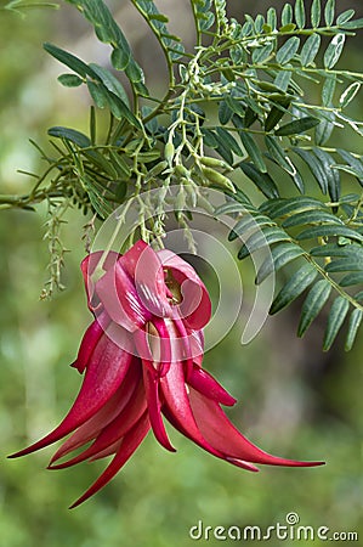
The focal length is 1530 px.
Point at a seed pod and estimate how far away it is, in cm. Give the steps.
Pixel: (219, 179)
Edges: (202, 169), (234, 190)
Span in pixels = √((234 − 202)² + (190 − 169)²) = 38 px
True span ≈ 1.3 cm
Distance from the camera = focal length × true span / span in pixels = 1530 × 1.3 / 38 = 52.3 cm
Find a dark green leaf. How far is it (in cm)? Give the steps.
Pixel: (289, 206)
Edges: (260, 209), (323, 203)
Span in pixels = √((323 − 260)² + (209 − 203)²) = 63 px
True span ≈ 2.4 cm
Distance from the camera = focal length × true span / span in pixels = 1530 × 2.4 / 63 = 58.3 cm
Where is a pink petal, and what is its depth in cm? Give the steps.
Pixel: (231, 435)
Edges: (189, 398), (319, 464)
Span in pixels = √((319 − 189)² + (464 − 398)²) = 146 px
True span ≈ 5.0 cm
Distance from the camera = focal length × true span / span in pixels = 1530 × 5.0 / 146 = 52.4 cm
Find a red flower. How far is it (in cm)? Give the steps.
Pixel: (147, 367)
Edges: (132, 248), (166, 447)
Span in pixels = √((166 − 132)² + (447 − 248)²) = 202 px
True span ≈ 6.7 cm
Distance from the camera = focal length × true span / span in pixels = 1530 × 6.7 / 202 = 50.7 cm
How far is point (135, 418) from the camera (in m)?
0.514
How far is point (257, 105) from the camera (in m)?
0.573
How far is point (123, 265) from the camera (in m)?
0.514
